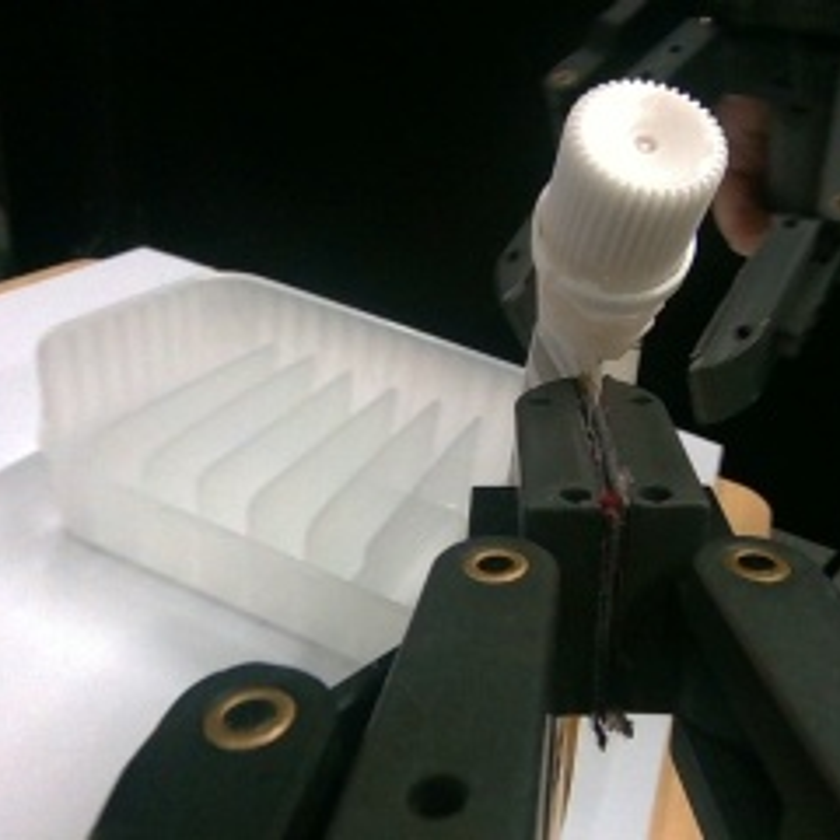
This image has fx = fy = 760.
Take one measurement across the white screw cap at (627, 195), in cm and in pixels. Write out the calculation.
True size ~ 3.8 cm
Edge pixels: (562, 377), (666, 87)
Size in the image = sqrt((666 - 562)**2 + (377 - 87)**2) = 308 px
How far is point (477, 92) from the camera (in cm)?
102.5
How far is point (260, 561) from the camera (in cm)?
30.2
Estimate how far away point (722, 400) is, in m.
0.156
